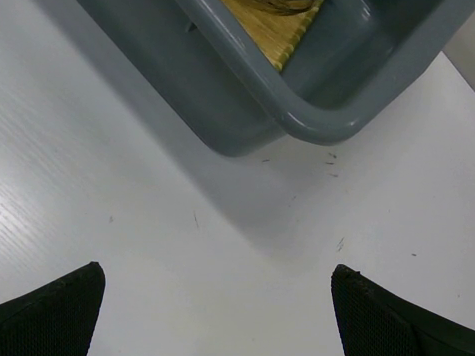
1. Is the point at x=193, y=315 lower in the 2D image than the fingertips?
Yes.
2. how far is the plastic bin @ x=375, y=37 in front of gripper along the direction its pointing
Something like 14.8 inches.
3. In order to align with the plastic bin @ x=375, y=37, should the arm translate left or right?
Right!
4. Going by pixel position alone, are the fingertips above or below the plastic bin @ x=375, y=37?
The fingertips appear below the plastic bin @ x=375, y=37 in the picture.
